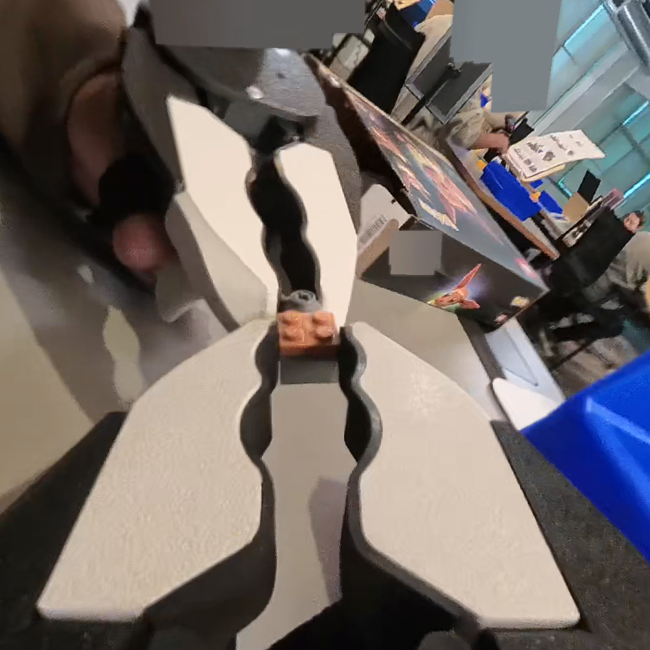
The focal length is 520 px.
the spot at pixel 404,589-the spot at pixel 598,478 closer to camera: the spot at pixel 404,589
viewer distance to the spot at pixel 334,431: 11.7 in
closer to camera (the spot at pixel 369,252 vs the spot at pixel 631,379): the spot at pixel 631,379
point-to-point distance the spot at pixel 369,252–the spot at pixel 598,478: 12.7 in
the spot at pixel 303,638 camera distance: 7.2 in
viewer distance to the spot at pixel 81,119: 8.6 in
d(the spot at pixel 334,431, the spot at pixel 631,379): 6.5 in
